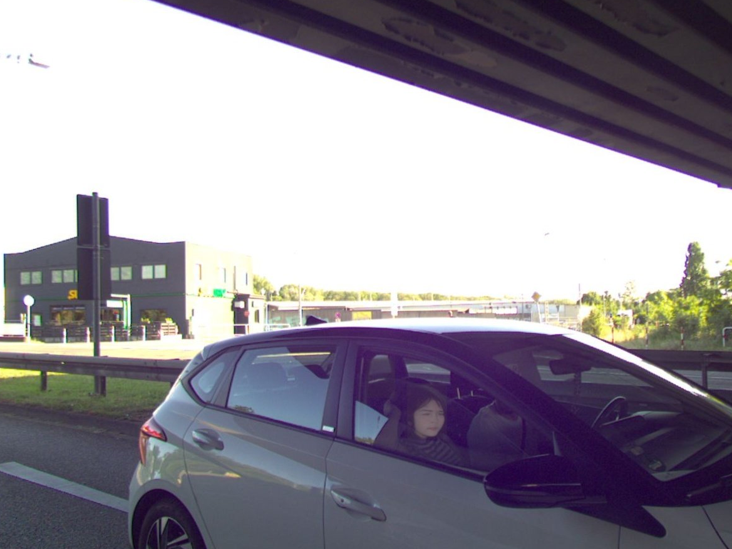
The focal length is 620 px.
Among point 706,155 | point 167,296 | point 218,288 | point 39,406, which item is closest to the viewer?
point 39,406

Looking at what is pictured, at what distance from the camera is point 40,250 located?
5269cm

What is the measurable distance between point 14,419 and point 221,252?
4463 cm

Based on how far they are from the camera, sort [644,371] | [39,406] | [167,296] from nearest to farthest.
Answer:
[644,371]
[39,406]
[167,296]

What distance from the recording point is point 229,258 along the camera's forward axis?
178 feet

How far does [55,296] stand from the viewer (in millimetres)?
52191

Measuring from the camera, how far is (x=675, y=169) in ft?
50.1

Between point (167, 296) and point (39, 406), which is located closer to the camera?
point (39, 406)

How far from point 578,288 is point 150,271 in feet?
105

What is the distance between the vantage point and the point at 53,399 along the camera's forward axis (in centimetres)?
1055

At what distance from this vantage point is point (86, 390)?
11984 millimetres

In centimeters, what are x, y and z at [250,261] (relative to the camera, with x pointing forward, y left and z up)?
(5789, 1064, 110)

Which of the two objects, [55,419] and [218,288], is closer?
[55,419]

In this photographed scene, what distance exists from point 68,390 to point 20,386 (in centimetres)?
144

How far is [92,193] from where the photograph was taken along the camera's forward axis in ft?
37.0

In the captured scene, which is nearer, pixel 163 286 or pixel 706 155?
pixel 706 155

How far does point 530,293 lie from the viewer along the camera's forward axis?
30.3m

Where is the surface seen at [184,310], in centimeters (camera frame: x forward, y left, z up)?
(4813, 1388, -276)

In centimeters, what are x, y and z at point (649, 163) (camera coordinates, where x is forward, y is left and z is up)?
(1450, -660, 250)

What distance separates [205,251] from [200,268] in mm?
1303

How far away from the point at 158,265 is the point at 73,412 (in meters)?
41.8

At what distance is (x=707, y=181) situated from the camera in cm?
1648

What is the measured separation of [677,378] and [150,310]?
49859 mm
